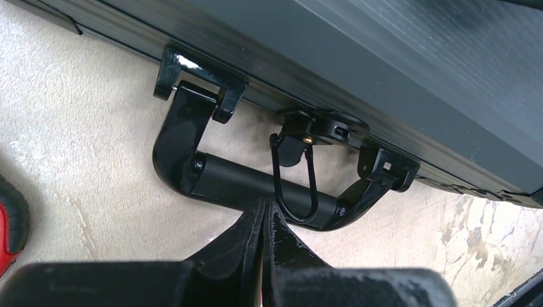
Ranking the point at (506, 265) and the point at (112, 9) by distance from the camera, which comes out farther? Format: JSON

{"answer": "point at (506, 265)"}

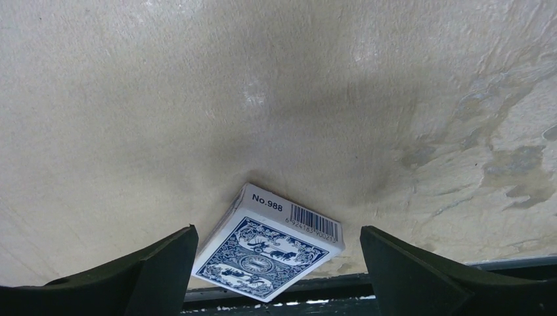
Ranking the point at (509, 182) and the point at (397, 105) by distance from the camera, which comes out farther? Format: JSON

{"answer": "point at (509, 182)"}

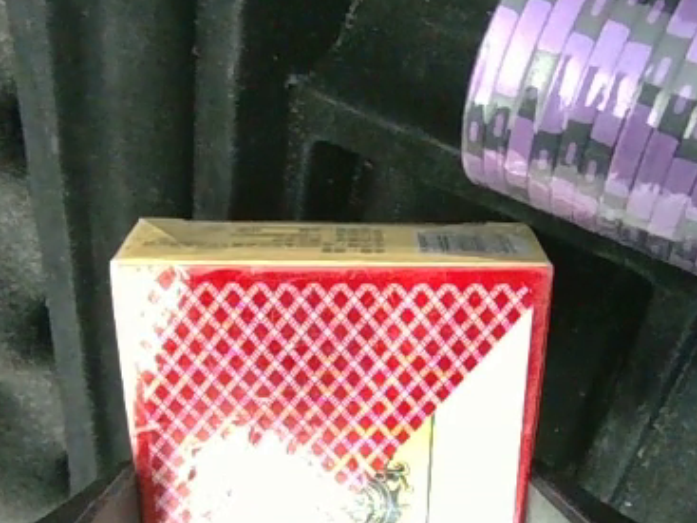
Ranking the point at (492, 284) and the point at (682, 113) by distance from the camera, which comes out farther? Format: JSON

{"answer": "point at (492, 284)"}

